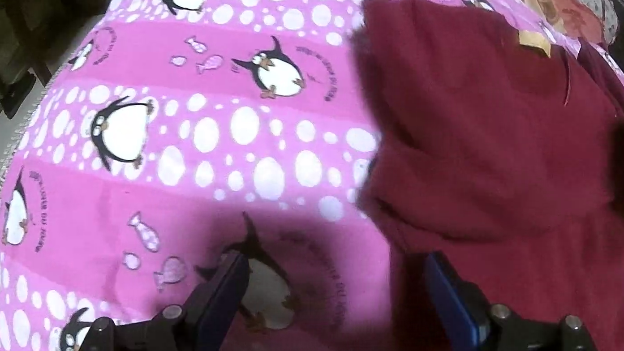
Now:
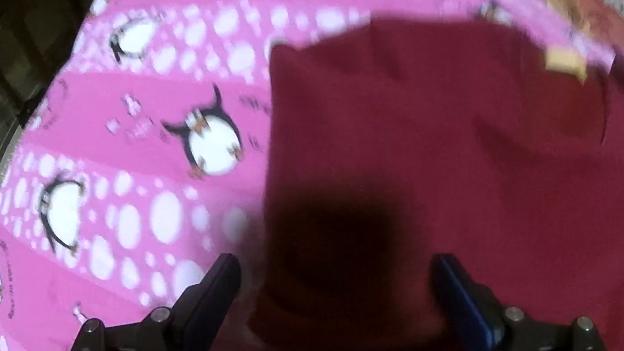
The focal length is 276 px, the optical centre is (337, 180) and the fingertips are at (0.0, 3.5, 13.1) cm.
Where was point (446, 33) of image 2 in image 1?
[453, 13]
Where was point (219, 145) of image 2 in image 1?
[285, 77]
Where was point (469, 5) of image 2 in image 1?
out of view
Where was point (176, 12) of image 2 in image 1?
out of view
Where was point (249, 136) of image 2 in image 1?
[307, 73]
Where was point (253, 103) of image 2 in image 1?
[307, 51]
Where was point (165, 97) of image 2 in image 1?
[228, 42]
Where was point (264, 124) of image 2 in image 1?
[318, 66]
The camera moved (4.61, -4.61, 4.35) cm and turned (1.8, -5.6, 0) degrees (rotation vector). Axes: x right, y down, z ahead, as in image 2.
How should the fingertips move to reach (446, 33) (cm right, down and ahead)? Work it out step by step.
Same point in image 1: (453, 13)
Lens distortion: too large to triangulate
Depth ~ 14.8 cm
Right of the camera ~ 7.0 cm
Down from the camera ~ -9.4 cm
Offset = (right, down, depth) - fingertips = (7.0, -9.4, 14.8) - (0.0, 3.5, 13.1) = (7.0, -12.9, 1.7) cm
Would the fingertips close on that exact spot? no
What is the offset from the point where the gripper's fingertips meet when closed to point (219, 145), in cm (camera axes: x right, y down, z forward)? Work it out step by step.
Same point in image 1: (285, 77)
Lens distortion: small
Without the rotation = (285, 77) rotated by (-1.8, 5.6, 0) degrees = (313, 88)
Parallax in x = 313 - 219 = 94 px
Pixels from centre = 313 - 337 = -24 px
Depth = (focal length * move right - pixels from centre * move ahead) / parallax = (276 * 4.61 - (-24) * 4.35) / 94 = (1272.36 - (-104.4)) / 94 = 1376.76 / 94 = 14.6 cm
Right of the camera ~ -6.7 cm
Down from the camera ~ -2.0 cm
Offset = (right, down, depth) - fingertips = (-6.7, -2.0, 14.6) - (0.0, 3.5, 13.1) = (-6.7, -5.5, 1.5) cm
Would the fingertips close on that exact spot? no
